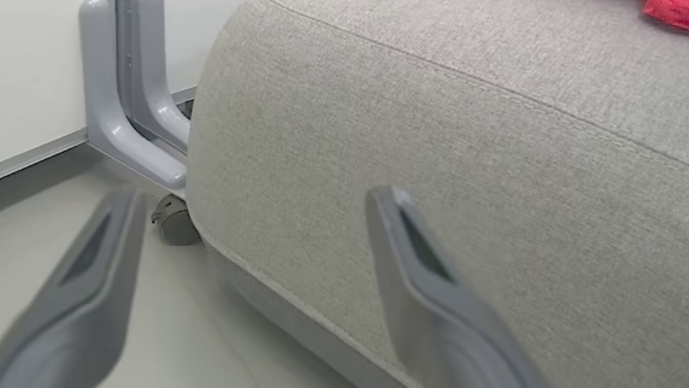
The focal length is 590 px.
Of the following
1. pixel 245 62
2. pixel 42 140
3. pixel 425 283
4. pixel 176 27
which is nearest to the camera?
pixel 425 283

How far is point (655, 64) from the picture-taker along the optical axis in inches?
13.52

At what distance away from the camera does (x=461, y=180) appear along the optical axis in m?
0.35

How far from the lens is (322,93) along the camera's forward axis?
38.5 cm

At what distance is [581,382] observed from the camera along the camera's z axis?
343mm

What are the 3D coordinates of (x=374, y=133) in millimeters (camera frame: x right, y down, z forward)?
(18, -38, 369)

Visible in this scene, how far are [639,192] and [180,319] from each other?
1.422ft

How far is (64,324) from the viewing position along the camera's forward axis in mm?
74

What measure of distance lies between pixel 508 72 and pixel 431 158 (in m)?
0.07

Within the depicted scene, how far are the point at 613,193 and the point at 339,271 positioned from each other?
0.19 metres

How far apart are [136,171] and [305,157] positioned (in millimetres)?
352

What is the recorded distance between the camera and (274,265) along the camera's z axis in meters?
0.47

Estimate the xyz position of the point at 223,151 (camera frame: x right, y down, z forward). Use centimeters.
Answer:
(-9.5, -3.4, 45.9)

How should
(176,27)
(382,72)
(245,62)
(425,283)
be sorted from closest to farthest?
1. (425,283)
2. (382,72)
3. (245,62)
4. (176,27)

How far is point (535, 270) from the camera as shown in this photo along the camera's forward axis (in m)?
0.34

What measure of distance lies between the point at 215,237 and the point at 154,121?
0.981ft

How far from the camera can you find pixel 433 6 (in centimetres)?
38.8

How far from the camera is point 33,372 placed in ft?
0.22

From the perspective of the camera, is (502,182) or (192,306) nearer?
(502,182)

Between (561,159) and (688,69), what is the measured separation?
94 millimetres

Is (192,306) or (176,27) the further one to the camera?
(176,27)

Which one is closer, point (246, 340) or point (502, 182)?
point (502, 182)

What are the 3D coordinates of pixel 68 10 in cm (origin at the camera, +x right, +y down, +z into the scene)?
(-29.4, -19.7, 58.9)
